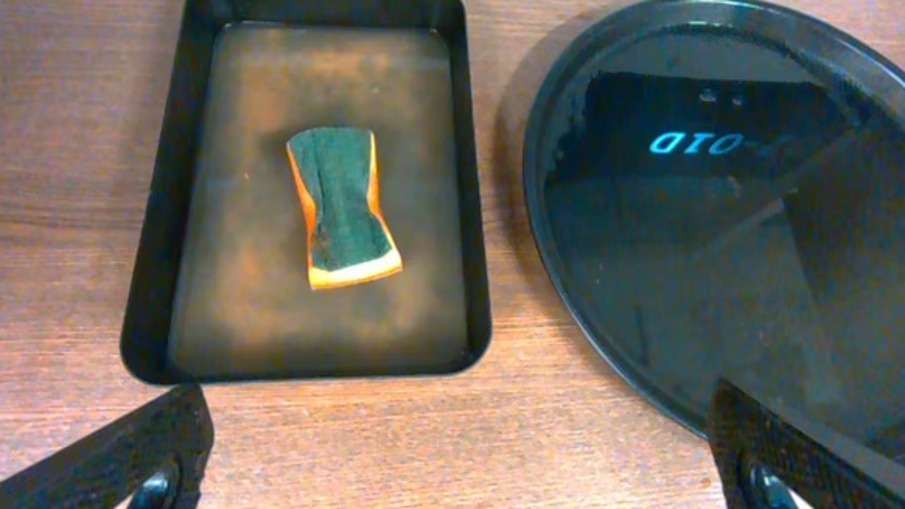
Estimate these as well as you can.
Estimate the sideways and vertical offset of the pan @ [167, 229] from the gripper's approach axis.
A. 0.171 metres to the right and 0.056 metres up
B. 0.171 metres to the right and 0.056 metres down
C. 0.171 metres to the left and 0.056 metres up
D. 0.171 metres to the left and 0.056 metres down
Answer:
D
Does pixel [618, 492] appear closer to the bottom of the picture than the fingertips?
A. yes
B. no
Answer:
A
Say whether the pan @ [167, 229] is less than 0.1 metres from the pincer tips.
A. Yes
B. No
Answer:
B
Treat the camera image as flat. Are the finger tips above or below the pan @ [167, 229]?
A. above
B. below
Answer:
B
